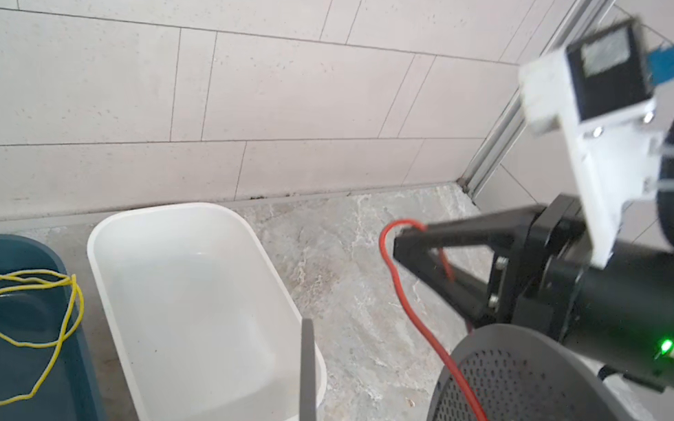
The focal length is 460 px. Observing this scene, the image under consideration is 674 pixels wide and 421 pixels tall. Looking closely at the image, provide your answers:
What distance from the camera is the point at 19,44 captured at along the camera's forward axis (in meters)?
0.397

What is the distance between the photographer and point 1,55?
0.395 meters

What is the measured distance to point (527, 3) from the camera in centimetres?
68.1

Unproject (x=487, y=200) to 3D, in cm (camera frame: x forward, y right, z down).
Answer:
(88.0, 27.0, -0.8)

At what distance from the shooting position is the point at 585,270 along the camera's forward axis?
0.720 ft

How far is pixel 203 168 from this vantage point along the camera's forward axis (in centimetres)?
58.0

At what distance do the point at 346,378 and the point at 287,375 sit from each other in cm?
7.1

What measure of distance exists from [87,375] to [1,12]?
0.284 metres

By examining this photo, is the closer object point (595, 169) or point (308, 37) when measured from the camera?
point (595, 169)

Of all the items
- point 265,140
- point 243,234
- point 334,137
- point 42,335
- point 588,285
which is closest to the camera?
point 588,285

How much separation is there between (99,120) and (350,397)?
37.2cm

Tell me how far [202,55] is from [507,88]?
1.651 feet

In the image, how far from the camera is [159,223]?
1.525ft

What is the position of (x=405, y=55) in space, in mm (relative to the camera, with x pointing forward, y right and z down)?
(633, 83, -179)

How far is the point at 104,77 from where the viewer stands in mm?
452

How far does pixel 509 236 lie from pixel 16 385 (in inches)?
15.04

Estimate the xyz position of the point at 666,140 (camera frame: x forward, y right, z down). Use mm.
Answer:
(205, 132, -24)

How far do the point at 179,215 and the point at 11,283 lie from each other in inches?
6.39

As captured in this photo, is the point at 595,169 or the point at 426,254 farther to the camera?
the point at 426,254

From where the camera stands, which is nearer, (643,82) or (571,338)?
(643,82)

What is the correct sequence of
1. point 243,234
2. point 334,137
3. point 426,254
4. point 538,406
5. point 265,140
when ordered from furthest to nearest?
point 334,137 > point 265,140 > point 243,234 > point 426,254 > point 538,406

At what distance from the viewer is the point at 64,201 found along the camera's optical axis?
50.8 centimetres

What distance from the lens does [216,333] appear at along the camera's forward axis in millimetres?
450
